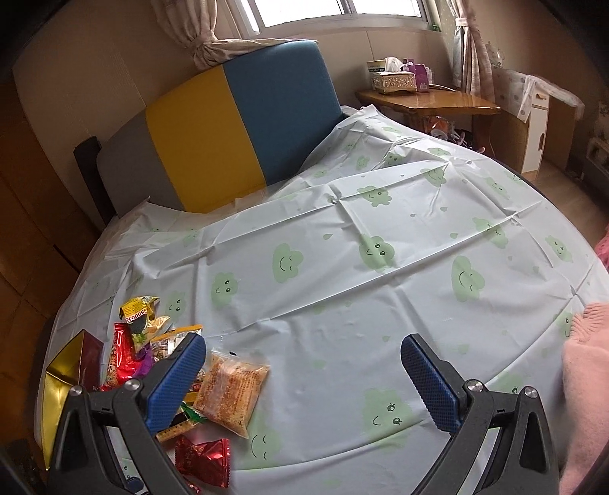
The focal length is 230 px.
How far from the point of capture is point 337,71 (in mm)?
864

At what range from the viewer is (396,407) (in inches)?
6.73

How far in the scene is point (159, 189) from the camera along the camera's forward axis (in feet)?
2.74

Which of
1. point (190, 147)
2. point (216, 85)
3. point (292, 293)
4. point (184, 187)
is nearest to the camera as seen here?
point (292, 293)

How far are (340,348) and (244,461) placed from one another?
0.16 metres

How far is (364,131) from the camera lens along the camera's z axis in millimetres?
622

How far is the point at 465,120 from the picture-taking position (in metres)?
1.09

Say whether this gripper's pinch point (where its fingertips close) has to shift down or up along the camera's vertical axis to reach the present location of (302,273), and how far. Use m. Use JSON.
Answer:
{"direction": "up", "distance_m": 0.027}

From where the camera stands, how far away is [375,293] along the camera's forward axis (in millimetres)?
256

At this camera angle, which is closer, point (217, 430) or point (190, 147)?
point (217, 430)

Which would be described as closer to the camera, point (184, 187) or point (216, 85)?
point (216, 85)

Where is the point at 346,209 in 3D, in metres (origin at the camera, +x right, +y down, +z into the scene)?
(0.069, -0.089, 0.357)

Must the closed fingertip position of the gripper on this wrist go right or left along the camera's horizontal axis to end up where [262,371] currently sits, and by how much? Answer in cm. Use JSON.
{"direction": "left", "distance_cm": 4.2}

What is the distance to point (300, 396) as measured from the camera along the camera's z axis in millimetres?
203

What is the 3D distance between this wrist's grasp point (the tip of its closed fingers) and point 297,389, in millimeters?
117

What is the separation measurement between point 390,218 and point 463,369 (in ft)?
0.76

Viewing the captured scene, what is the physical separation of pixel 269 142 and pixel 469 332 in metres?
0.86

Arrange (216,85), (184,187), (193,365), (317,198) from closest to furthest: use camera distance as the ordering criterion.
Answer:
1. (193,365)
2. (317,198)
3. (216,85)
4. (184,187)

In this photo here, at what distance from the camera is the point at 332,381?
0.20m

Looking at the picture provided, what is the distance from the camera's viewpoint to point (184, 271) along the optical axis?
0.37 meters

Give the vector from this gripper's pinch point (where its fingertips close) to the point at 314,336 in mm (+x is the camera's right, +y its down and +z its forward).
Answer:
(12, 39, 113)

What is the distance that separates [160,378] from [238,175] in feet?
2.99

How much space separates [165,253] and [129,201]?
2.327ft

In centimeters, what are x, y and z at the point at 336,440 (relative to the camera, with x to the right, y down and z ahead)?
(3.0, 15.6, 16.6)

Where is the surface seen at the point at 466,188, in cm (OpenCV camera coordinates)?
(28.5, -13.4, 31.7)

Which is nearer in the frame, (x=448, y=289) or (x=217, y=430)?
(x=217, y=430)

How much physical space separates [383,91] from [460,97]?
14.75 inches
